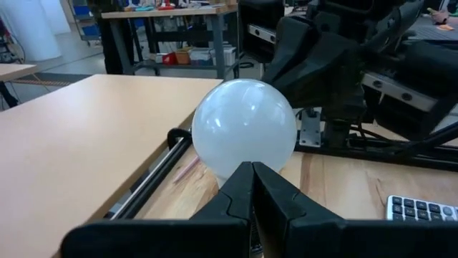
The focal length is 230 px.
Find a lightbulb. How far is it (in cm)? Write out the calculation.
Location: (244, 120)
Edge pixels: (193, 142), (294, 115)
Apparent span = sqrt((294 - 193)^2 + (142 - 115)^2) = 105 px
Actual span ≈ 6.9 cm
Depth = focal length * actual span / apparent span = 230 * 6.9 / 105 = 15.1 cm
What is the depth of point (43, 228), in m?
0.399
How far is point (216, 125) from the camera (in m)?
0.144
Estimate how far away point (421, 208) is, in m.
0.371
